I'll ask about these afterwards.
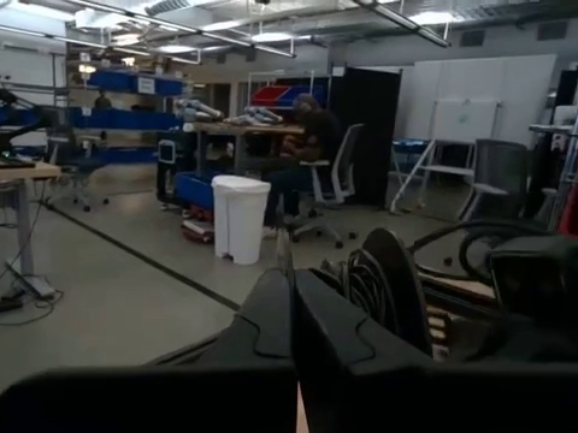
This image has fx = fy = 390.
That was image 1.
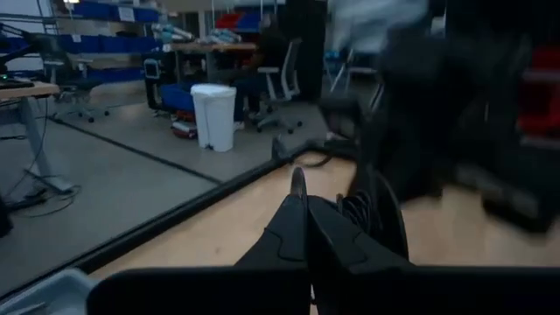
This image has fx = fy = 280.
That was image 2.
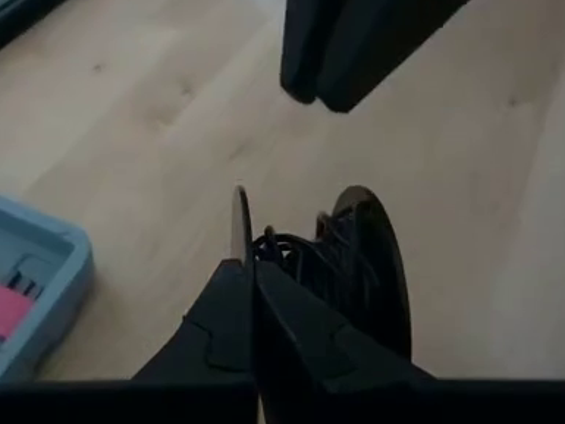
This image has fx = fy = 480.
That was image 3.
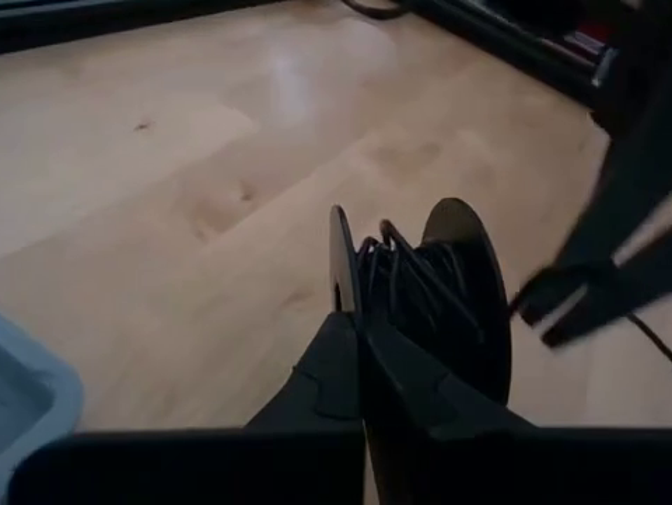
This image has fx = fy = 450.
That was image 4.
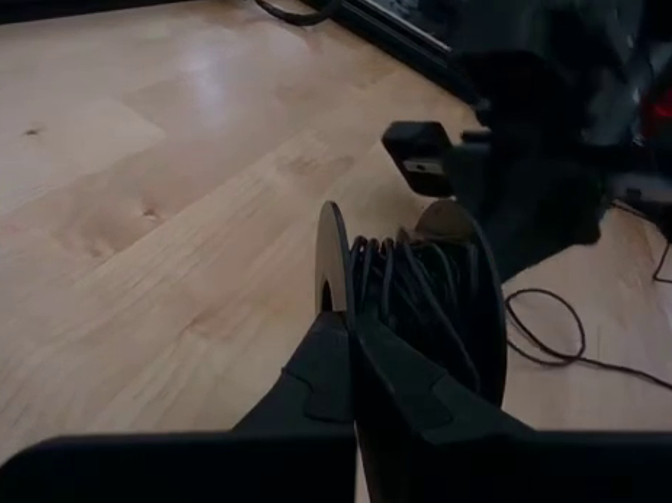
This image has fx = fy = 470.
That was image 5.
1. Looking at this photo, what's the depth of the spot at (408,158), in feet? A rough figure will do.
1
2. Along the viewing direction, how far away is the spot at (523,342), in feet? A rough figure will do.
1
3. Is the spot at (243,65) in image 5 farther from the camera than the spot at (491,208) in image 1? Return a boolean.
False
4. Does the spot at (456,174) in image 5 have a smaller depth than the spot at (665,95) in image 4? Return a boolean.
False
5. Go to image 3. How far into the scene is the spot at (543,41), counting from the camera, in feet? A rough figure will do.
1
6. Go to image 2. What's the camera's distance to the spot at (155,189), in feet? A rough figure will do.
7
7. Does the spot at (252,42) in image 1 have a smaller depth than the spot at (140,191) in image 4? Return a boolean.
False
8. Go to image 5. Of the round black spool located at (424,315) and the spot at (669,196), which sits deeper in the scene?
spot at (669,196)
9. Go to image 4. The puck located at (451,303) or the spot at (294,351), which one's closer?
puck located at (451,303)
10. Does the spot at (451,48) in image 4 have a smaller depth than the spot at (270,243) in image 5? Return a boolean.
False
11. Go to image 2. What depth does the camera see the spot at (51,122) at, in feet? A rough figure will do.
12
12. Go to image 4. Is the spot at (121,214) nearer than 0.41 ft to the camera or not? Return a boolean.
False
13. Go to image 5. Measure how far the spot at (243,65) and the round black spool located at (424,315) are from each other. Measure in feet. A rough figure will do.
1
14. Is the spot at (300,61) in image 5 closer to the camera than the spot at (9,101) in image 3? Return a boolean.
False
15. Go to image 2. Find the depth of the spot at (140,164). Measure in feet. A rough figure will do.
8
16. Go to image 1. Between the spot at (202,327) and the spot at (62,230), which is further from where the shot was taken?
spot at (62,230)
